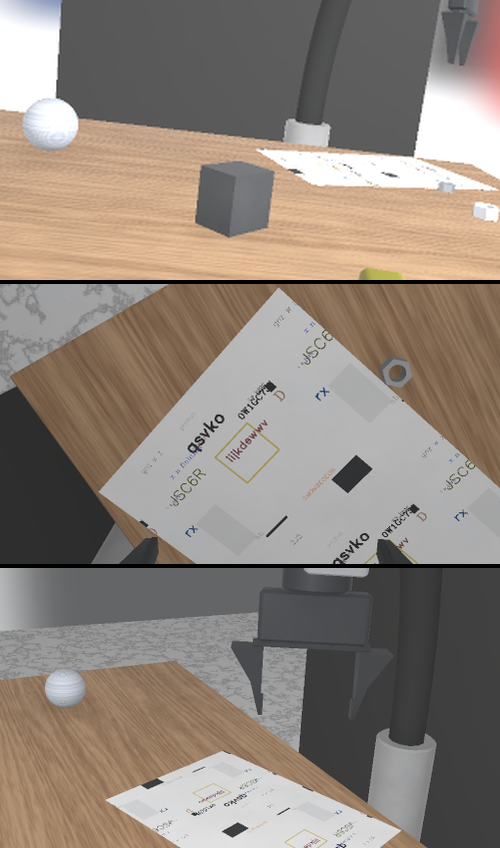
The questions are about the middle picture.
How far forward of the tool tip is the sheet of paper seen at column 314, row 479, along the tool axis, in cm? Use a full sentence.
Ignoring sideways offset, the sheet of paper seen at column 314, row 479 is ahead of the fingertips along the approach axis by 16.4 centimetres.

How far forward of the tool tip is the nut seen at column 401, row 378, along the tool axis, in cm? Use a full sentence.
Ignoring sideways offset, the nut seen at column 401, row 378 is ahead of the fingertips along the approach axis by 16.3 centimetres.

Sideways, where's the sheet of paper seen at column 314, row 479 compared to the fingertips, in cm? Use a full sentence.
Lining my fingers up with the sheet of paper seen at column 314, row 479 takes a sideways move of 3.5 centimetres to the right.

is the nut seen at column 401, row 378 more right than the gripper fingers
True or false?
true

